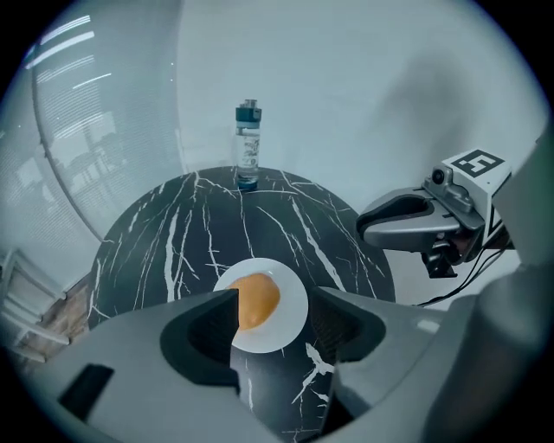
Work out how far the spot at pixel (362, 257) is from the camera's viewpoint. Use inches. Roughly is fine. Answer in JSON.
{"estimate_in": 11}
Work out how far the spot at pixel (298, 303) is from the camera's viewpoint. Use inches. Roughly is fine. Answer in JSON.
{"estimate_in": 8}
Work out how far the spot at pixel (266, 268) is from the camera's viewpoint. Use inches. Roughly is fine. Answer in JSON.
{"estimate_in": 9}
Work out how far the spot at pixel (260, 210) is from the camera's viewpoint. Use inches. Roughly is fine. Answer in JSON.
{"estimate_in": 14}
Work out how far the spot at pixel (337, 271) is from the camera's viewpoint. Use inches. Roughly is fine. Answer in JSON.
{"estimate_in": 10}
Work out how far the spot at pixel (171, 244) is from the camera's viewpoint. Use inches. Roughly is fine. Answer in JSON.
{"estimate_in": 9}
